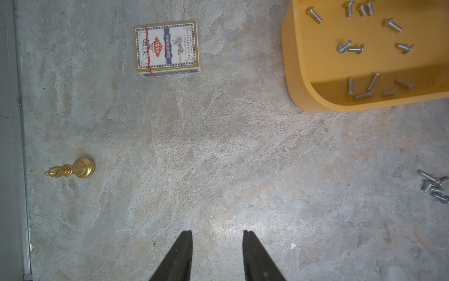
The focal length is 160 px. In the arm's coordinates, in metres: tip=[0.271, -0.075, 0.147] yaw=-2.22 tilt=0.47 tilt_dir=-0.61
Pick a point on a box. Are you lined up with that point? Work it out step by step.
Box: at (172, 48)
Spot straight below the gripper: (220, 184)
Gap right in the picture ≈ -0.065 m
Gap up in the picture ≈ 0.175 m
Picture right, in the arm's axes = (cos(yaw), sin(yaw)) = (cos(-2.22), sin(-2.22)) = (-0.605, -0.797)
Picture up, in the arm's axes = (-sin(yaw), cos(yaw)) = (0.797, -0.605)
Move = gap right * picture right + gap up * picture up = -0.065 * (-0.605, -0.797) + 0.175 * (0.797, -0.605) = (0.179, -0.054) m
Goal = tip + move = (0.271, -0.075) + (0.179, -0.054) = (0.450, -0.129) m
Length of the move = sqrt(0.179^2 + (-0.054)^2) = 0.187 m
Lined up (within 0.02 m)? 0.187 >= 0.02, so no
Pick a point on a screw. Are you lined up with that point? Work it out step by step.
Screw: at (389, 24)
Spot straight below the gripper: (220, 184)
Gap right in the picture ≈ 0.229 m
Gap up in the picture ≈ 0.208 m
Picture right, in the arm's axes = (cos(yaw), sin(yaw)) = (cos(-2.22), sin(-2.22)) = (-0.605, -0.797)
Picture up, in the arm's axes = (-sin(yaw), cos(yaw)) = (0.797, -0.605)
Move = gap right * picture right + gap up * picture up = 0.229 * (-0.605, -0.797) + 0.208 * (0.797, -0.605) = (0.027, -0.308) m
Goal = tip + move = (0.271, -0.075) + (0.027, -0.308) = (0.298, -0.383) m
Length of the move = sqrt(0.027^2 + (-0.308)^2) = 0.309 m
Lined up (within 0.02 m)? 0.309 >= 0.02, so no
